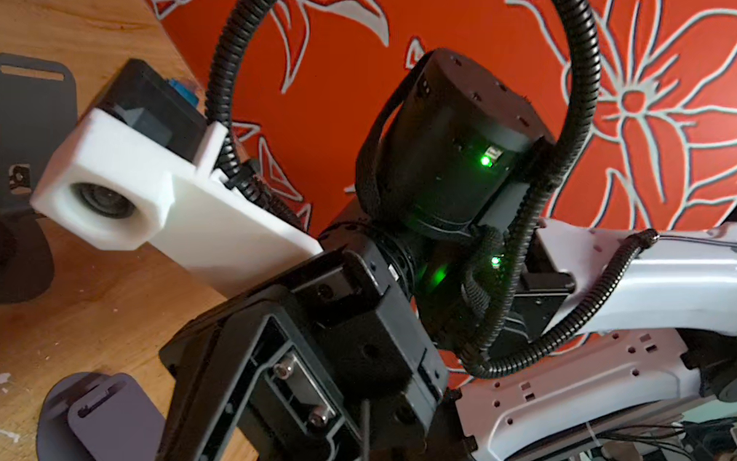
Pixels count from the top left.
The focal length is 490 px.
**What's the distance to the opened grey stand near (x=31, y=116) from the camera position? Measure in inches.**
11.1 inches

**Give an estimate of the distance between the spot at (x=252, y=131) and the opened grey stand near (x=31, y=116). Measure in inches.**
19.9 inches

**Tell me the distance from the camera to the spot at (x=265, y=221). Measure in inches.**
6.9 inches

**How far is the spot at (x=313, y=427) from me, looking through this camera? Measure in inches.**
6.7 inches

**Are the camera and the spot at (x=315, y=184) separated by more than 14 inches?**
yes

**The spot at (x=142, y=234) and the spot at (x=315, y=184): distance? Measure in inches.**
24.7 inches

